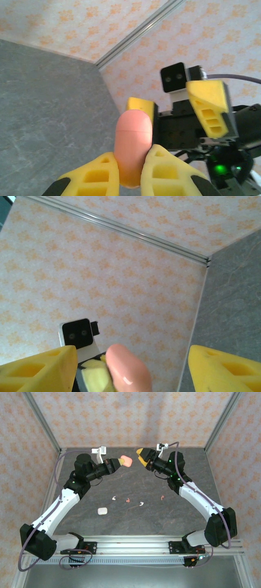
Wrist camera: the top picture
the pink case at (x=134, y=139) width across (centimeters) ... 2
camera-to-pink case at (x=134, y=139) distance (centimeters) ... 8
